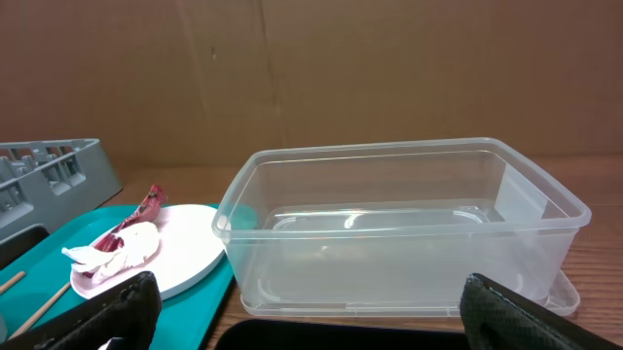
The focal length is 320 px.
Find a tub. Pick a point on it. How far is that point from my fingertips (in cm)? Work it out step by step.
Where the fingertips would meet: pixel (308, 289), depth ≈ 9.5 cm
Tub: pixel (399, 228), depth ≈ 25.2 cm
Forward = object depth - fingertip depth = 25.2 - 9.5 = 15.7 cm
Right of the fingertips ≈ 7.3 cm
Down from the fingertips ≈ 0.9 cm
Straight-line distance = sqrt(forward^2 + right^2 + down^2) = sqrt(15.7^2 + 7.3^2 + 0.9^2) = 17.3 cm
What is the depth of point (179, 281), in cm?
36.1
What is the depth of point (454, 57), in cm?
52.6
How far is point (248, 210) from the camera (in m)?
0.373
